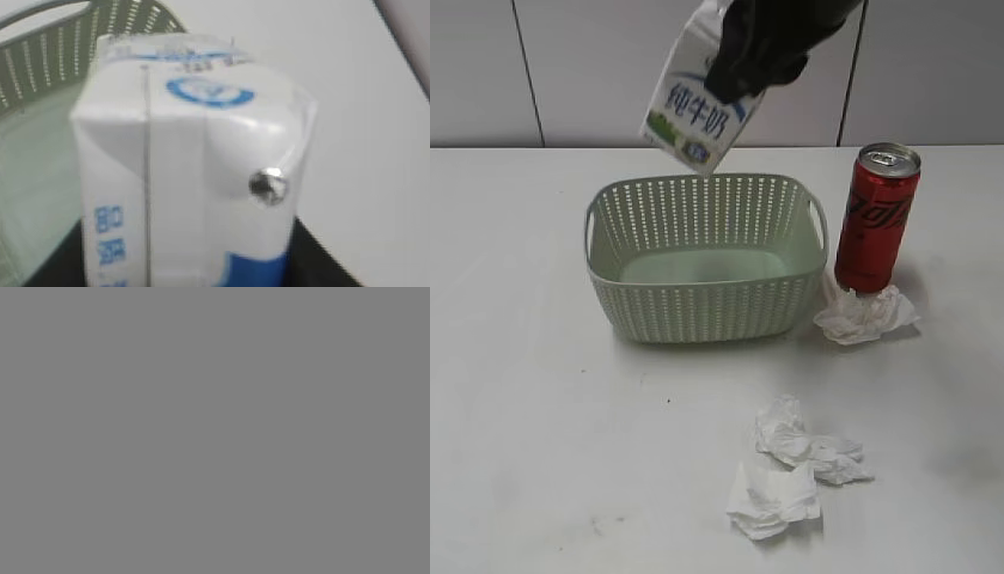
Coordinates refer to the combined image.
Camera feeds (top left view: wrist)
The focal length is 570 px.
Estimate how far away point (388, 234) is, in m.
0.401
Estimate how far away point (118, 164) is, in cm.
8.0
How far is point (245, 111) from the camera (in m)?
0.079
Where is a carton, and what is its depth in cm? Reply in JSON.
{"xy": [190, 229], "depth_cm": 8.5}
